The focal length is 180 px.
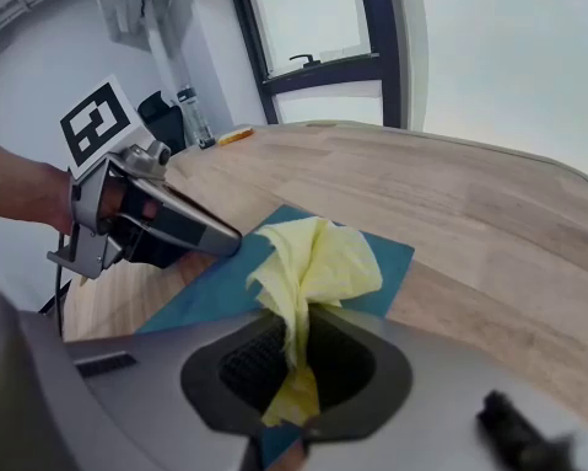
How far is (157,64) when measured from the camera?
95.8 cm

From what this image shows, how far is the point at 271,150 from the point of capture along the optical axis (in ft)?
1.34

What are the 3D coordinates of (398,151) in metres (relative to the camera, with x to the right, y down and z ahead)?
(0.177, -0.138, 0.267)

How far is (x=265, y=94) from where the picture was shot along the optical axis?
1046 millimetres

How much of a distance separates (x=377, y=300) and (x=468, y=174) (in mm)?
228

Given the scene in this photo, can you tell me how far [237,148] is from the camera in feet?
1.69

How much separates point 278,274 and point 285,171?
241 millimetres

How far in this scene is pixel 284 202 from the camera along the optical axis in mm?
237

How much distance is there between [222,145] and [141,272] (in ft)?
1.80

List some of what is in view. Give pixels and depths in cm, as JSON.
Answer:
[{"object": "notebook", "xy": [387, 256], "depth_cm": 12.6}, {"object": "cloth", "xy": [317, 261], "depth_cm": 11.0}]

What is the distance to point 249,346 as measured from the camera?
0.221 feet

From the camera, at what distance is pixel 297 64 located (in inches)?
31.07

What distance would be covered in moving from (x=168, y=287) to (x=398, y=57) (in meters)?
0.83

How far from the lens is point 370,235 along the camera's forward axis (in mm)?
143

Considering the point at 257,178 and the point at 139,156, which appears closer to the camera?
the point at 139,156

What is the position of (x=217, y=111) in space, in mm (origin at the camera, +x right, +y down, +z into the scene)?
(-567, -885, 1121)

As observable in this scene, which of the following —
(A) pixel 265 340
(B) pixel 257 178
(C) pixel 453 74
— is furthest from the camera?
(C) pixel 453 74

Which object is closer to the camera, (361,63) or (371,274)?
(371,274)
